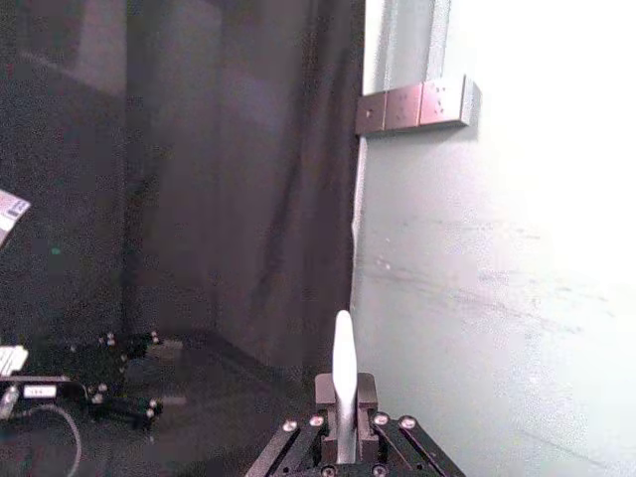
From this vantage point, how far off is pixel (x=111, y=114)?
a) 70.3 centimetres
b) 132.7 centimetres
a
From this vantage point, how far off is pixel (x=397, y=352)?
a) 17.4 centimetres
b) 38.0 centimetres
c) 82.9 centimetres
c
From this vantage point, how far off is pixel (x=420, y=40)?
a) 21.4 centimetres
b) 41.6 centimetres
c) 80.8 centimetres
c
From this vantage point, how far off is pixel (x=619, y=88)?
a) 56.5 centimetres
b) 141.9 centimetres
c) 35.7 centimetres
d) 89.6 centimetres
a
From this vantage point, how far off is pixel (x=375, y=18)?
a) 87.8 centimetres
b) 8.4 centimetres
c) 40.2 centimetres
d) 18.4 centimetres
a
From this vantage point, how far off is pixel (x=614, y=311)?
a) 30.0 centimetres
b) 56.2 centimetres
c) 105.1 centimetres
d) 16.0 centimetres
b
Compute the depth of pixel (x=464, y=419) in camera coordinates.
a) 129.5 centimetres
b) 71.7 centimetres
b
